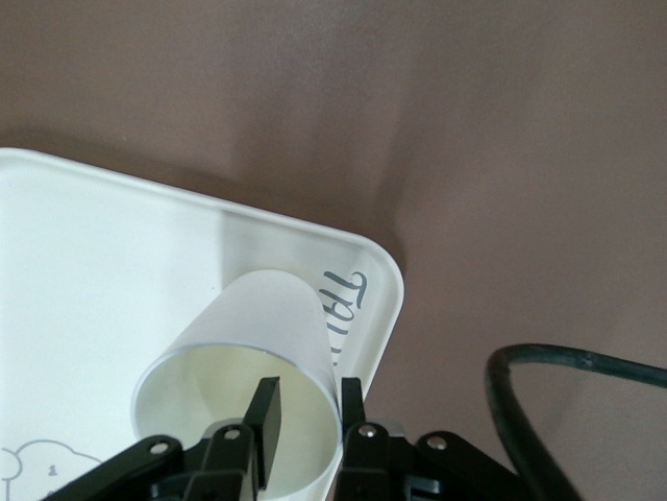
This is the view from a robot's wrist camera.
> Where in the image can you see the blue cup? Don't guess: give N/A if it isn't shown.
N/A
> Which is farther from the spot the photo was taken from, the spot at pixel (616, 179) or the cup? Don't guess: give N/A if it isn't shown.
the spot at pixel (616, 179)
